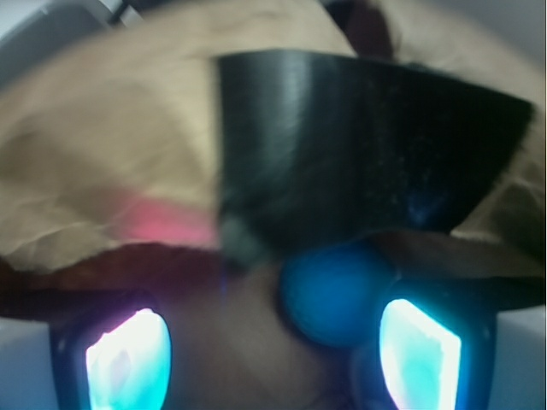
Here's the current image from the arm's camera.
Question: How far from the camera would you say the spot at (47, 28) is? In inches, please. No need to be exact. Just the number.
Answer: 7

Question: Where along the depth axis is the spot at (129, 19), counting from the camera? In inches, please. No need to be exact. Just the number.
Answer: 7

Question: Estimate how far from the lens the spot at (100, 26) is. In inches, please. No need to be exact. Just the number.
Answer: 7

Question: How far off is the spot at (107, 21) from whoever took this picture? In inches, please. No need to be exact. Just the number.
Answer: 7

